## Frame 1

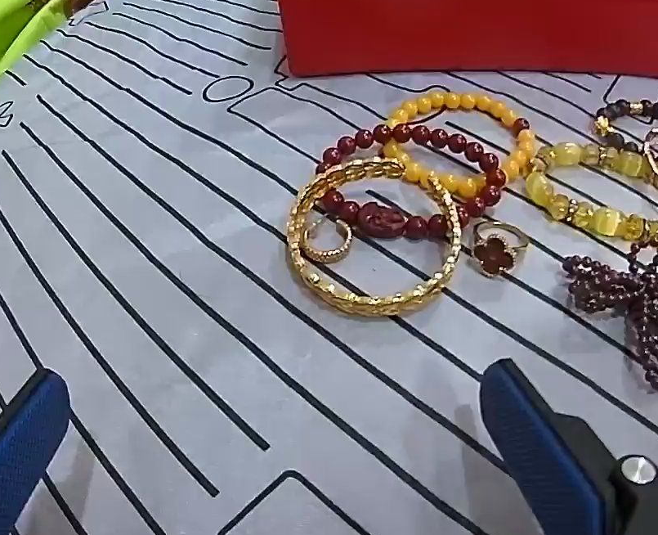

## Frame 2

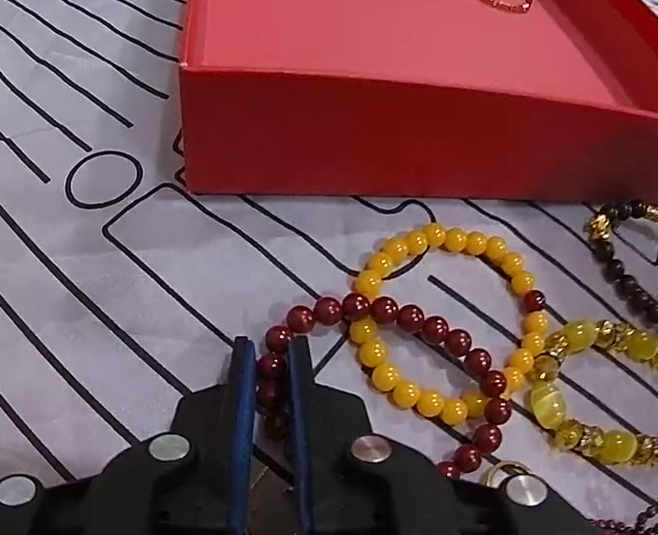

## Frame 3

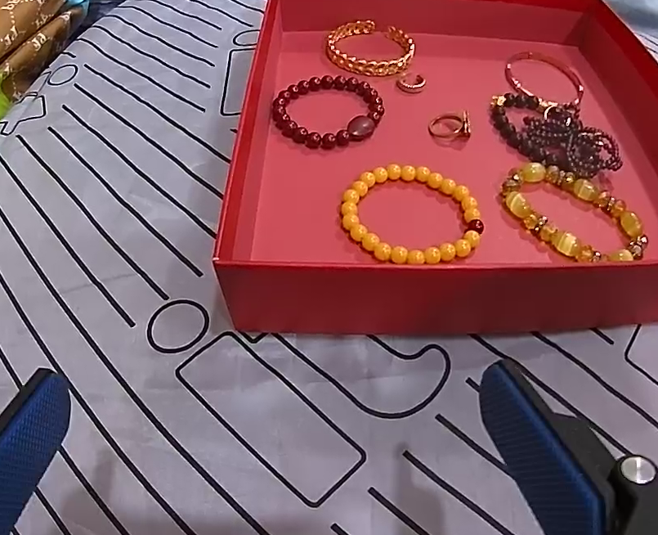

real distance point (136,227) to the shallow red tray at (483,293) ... 6.3 in
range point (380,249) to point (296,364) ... 2.4 in
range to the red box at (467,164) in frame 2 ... 6.2 in
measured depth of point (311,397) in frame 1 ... 5.5 in
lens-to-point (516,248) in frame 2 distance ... 6.6 in
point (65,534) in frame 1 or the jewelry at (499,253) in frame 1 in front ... Point (65,534) in frame 1
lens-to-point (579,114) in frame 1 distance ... 8.3 in
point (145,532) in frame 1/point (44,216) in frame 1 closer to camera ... Point (145,532) in frame 1
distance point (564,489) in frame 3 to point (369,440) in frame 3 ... 4.3 in
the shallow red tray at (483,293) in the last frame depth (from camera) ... 6.8 in
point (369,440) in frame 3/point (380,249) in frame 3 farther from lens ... Point (380,249) in frame 3
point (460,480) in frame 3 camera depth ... 6.6 in
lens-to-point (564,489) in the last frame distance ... 2.9 in
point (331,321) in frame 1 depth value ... 6.1 in
